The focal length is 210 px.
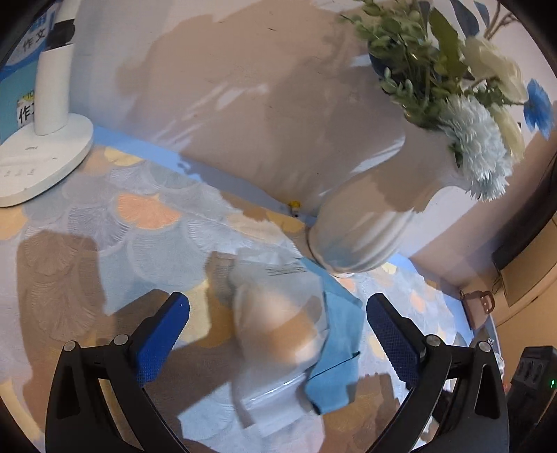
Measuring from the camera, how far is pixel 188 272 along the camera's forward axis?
13.7 centimetres

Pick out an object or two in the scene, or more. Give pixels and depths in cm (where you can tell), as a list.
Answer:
- clear plastic bag (279, 320)
- black power strip (536, 376)
- patterned tablecloth (104, 223): 12.0 cm
- blue cloth (337, 352)
- white ribbed vase (365, 226): 16.8 cm

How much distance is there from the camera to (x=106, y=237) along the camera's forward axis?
11.6 cm

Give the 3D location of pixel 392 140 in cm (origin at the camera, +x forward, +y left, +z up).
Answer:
(19.9, -13.1, 10.3)

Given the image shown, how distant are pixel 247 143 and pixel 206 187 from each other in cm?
6.5

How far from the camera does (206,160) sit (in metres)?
0.23

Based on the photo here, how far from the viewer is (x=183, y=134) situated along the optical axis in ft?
0.66

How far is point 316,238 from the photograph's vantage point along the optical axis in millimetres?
216

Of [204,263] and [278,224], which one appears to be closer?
[204,263]

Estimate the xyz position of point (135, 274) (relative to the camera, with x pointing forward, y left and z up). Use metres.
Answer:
(0.115, 0.091, -0.027)

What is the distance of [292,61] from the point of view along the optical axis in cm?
14.9

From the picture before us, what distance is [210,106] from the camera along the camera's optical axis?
182 millimetres

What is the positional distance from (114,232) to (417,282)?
441 millimetres

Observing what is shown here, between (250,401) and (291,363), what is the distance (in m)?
0.04

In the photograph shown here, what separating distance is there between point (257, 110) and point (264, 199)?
99 millimetres

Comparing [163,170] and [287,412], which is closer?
[287,412]

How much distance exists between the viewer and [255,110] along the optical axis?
0.614ft

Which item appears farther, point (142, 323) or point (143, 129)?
point (143, 129)
